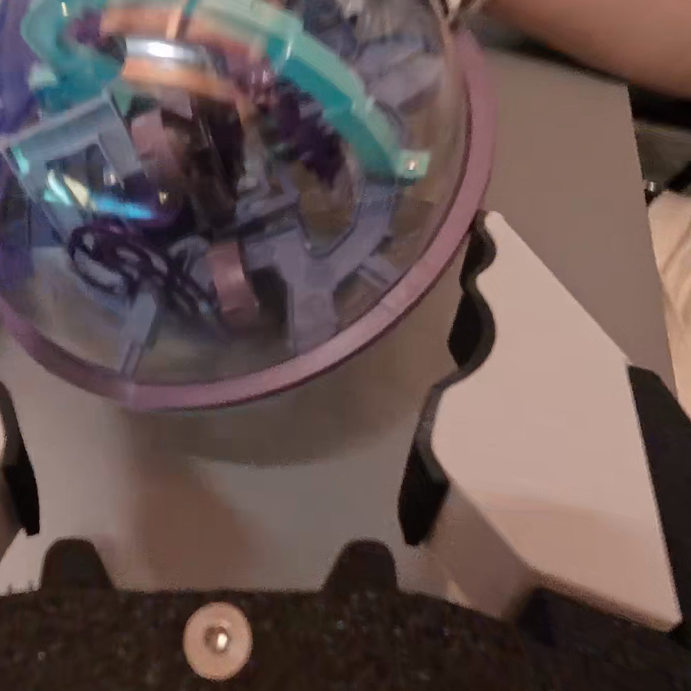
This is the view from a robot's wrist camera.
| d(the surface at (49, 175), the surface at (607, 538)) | 0.104 m |
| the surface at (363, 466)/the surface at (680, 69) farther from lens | The surface at (680, 69) |
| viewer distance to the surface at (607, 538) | 0.075 m |
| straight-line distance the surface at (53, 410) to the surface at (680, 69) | 0.378 m |
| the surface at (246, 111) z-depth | 0.103 m |
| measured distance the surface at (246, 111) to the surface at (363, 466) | 0.155 m |
